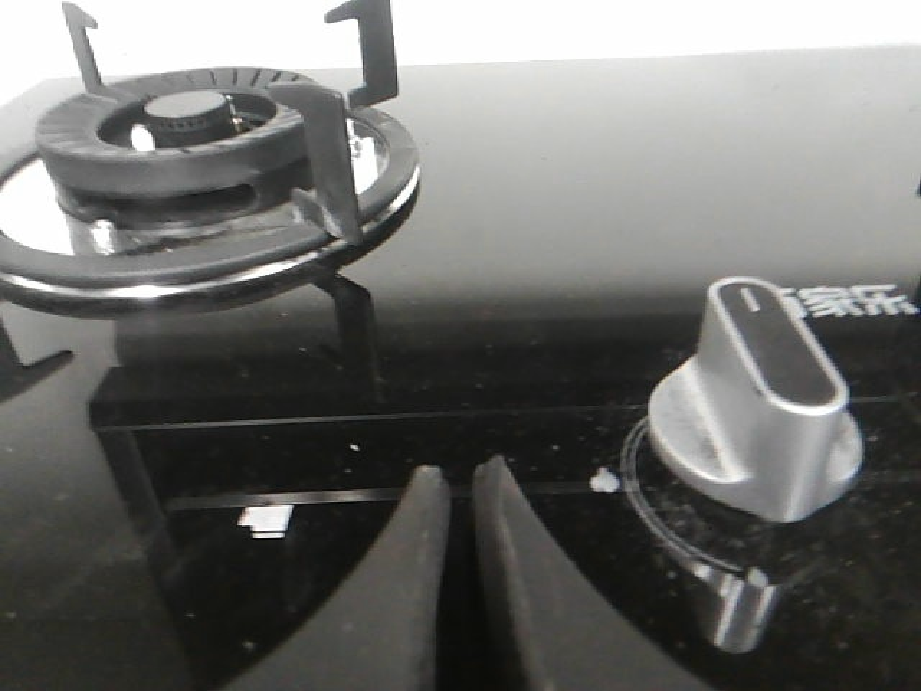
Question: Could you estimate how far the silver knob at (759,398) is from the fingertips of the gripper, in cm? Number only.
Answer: 5.9

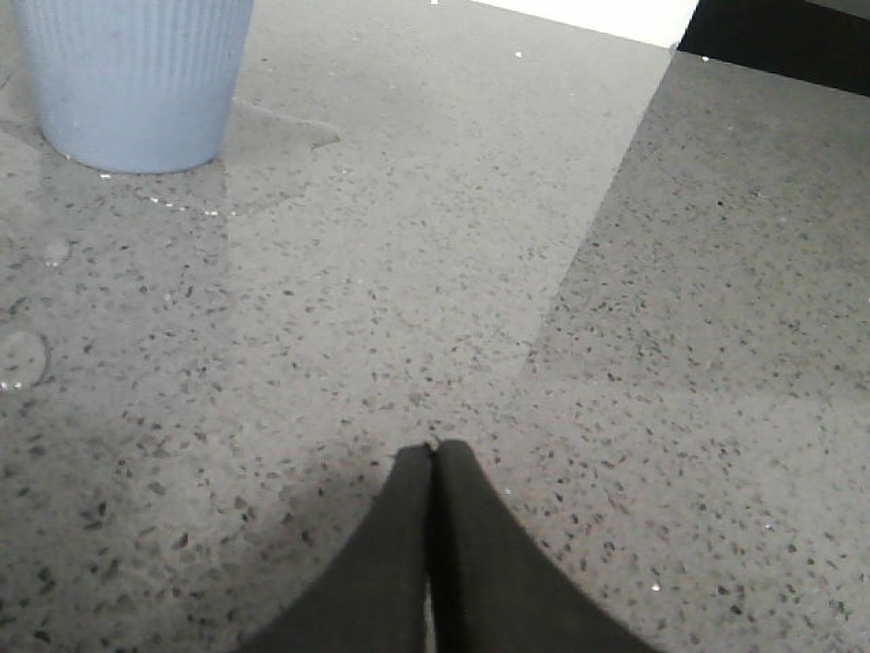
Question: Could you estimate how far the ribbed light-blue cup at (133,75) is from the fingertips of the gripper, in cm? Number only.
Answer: 15.1

